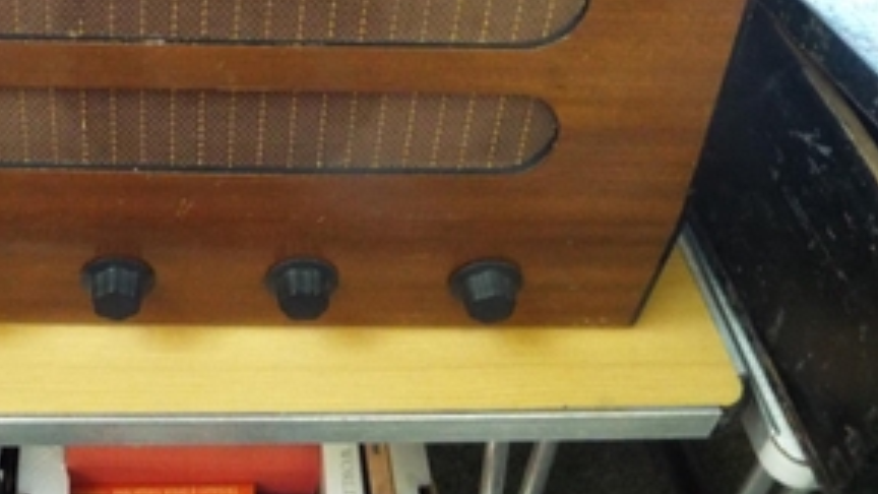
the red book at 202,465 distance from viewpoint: 1.33 meters
